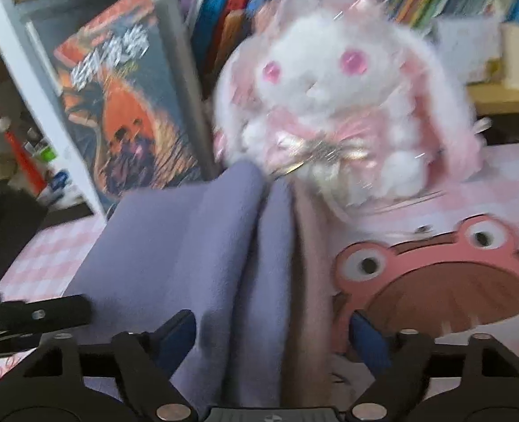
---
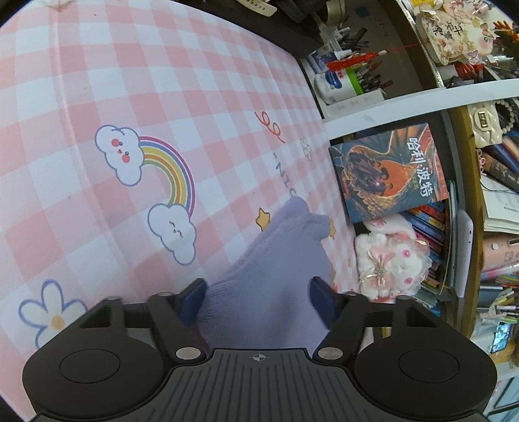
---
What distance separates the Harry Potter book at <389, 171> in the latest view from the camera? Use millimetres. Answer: Around 427 mm
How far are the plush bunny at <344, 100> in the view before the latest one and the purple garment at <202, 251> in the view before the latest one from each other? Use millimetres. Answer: Around 138 mm
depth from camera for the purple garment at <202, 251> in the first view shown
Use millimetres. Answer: Around 187 mm
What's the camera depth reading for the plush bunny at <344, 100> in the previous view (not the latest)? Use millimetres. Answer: Around 216 mm
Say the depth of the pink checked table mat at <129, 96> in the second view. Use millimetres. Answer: Around 128 mm
